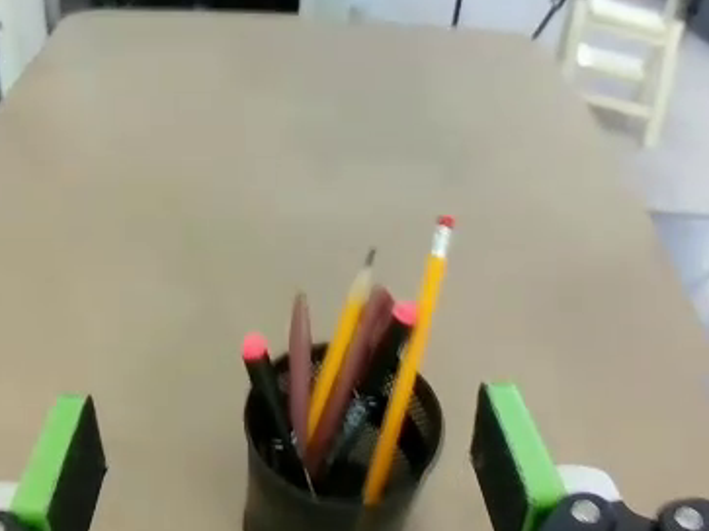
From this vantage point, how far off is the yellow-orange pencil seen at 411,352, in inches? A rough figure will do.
I'd say 12 inches.

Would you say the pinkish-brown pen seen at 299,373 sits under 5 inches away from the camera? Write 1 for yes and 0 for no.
0

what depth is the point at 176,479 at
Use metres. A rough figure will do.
About 0.36 metres from the camera.

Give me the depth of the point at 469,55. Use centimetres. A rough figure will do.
Roughly 79 centimetres.

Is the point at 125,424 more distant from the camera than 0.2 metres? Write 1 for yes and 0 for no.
1

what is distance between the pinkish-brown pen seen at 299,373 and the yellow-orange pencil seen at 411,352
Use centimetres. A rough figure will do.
Roughly 5 centimetres.

